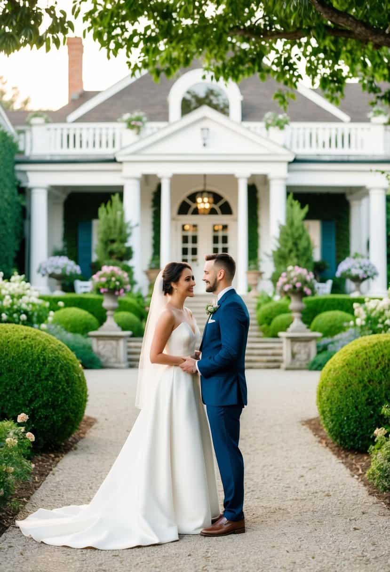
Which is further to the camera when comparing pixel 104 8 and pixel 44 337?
pixel 104 8

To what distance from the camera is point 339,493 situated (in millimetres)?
5656

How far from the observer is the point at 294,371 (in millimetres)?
15148

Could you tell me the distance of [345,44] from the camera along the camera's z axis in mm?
9133

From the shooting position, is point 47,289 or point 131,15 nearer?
point 131,15

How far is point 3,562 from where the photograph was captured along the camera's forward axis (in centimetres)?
410

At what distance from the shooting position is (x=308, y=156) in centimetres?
2178

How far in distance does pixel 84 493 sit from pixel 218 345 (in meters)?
1.87

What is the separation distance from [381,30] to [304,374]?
8940 millimetres

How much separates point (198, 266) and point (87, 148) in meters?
4.91

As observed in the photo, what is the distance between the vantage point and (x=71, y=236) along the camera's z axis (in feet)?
78.0

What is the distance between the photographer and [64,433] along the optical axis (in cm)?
687

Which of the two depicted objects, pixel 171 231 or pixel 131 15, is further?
pixel 171 231

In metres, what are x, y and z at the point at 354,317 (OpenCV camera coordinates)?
(3.56, 0.70, 16.73)

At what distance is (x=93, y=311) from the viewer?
59.0ft

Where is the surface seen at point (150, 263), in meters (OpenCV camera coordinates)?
(-1.33, -0.67, 22.33)

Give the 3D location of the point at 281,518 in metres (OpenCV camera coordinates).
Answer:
(0.57, 1.54, 4.98)

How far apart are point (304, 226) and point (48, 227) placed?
330 inches

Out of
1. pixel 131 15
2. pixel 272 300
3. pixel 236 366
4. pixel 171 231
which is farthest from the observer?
pixel 171 231

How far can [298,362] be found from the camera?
51.0 feet

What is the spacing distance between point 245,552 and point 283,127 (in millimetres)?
18159

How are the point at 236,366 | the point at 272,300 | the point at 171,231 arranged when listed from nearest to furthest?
the point at 236,366 < the point at 272,300 < the point at 171,231

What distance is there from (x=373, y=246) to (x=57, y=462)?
16.1 m
